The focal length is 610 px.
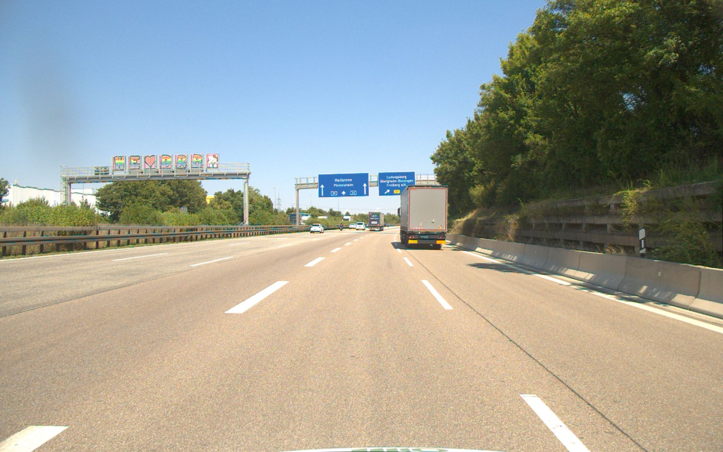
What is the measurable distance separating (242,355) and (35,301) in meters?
6.46

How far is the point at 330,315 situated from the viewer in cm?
1044

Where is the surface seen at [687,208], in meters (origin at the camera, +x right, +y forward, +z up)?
(7.96, 15.11, 0.33)

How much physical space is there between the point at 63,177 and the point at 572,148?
6118 cm

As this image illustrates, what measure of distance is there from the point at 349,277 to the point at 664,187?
896cm

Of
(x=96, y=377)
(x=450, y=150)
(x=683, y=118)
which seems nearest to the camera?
(x=96, y=377)

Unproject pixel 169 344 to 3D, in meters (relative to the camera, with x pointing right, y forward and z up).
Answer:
(-2.54, 7.80, -1.49)

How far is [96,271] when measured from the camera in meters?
18.5

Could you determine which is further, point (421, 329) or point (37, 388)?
point (421, 329)

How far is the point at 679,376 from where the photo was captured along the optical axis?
6.41 metres

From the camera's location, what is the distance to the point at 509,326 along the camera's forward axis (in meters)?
9.56

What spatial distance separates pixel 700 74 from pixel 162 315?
17.4 meters

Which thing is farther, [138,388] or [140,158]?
[140,158]

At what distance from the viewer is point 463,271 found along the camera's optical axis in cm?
2058

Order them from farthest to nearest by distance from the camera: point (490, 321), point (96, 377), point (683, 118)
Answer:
point (683, 118) → point (490, 321) → point (96, 377)

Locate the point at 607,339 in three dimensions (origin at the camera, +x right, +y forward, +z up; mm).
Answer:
(3365, 8502, -1557)

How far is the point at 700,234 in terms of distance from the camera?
13.6 m

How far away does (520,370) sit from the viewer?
21.7 feet

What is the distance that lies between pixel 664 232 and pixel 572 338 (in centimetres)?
904

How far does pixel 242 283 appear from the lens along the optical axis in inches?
624

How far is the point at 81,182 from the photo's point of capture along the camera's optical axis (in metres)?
72.8

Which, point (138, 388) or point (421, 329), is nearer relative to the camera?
point (138, 388)

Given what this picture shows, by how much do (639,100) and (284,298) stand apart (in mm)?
14110
